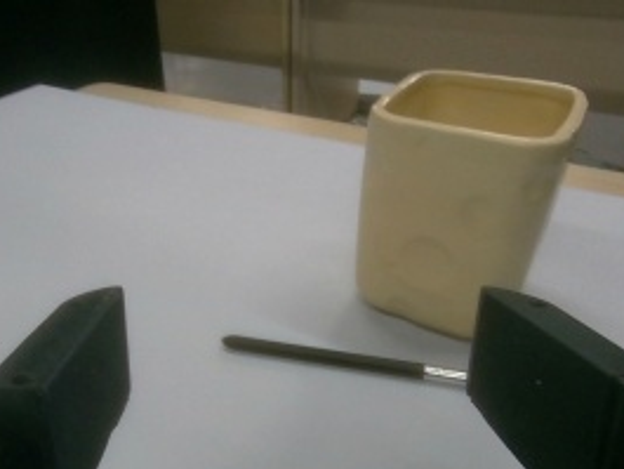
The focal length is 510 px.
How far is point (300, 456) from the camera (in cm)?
21.7
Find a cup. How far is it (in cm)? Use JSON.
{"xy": [472, 133], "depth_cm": 20.1}
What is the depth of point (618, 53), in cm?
126.0
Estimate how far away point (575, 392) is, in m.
0.071
